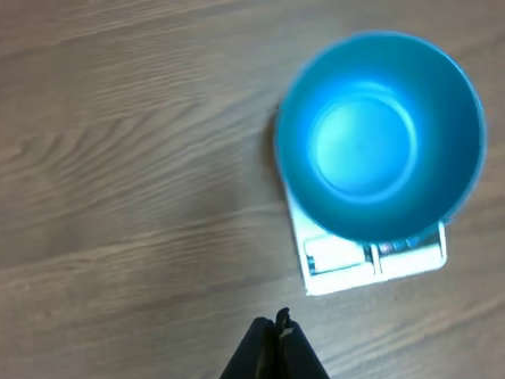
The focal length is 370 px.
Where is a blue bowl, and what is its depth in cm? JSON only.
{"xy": [381, 125], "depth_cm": 36.1}
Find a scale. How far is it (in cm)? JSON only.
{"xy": [342, 263], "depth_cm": 38.3}
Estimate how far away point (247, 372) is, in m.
0.065
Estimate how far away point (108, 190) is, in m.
0.381
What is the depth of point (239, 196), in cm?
38.9
